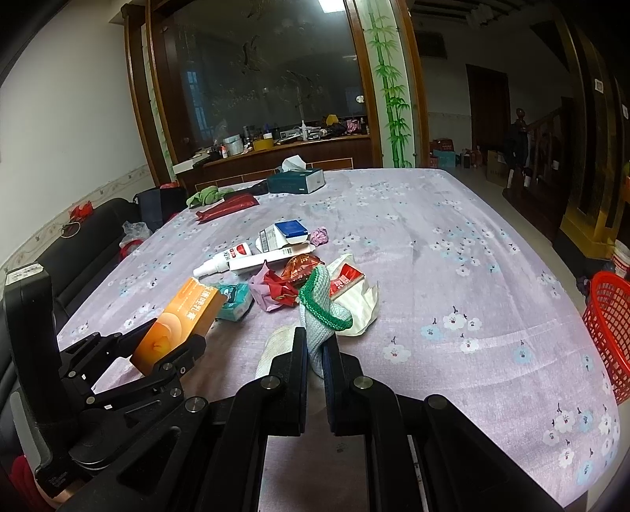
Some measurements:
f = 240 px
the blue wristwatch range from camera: blue wristwatch not visible
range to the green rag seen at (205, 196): 69 centimeters
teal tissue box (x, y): (295, 181)
